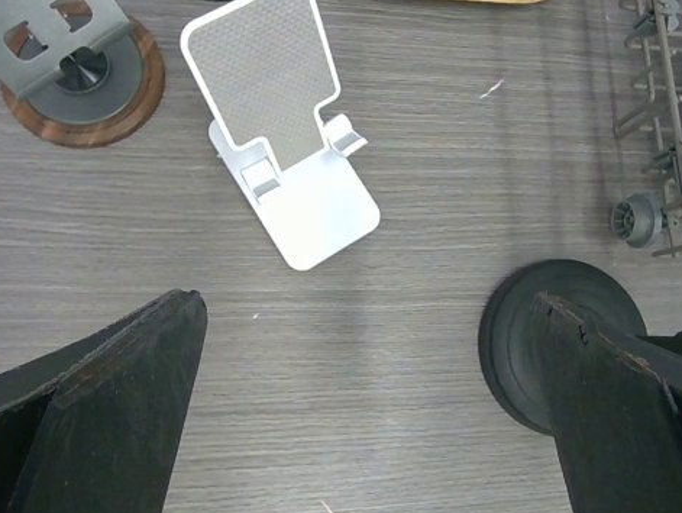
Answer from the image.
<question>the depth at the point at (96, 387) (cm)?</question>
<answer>9.4 cm</answer>
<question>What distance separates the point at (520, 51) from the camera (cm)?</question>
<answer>38.9 cm</answer>
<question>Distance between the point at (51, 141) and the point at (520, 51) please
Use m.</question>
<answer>0.311 m</answer>
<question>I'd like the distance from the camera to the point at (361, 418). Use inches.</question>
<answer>13.5 in</answer>
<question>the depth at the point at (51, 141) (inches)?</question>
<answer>13.5 in</answer>
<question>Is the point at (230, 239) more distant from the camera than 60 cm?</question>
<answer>No</answer>
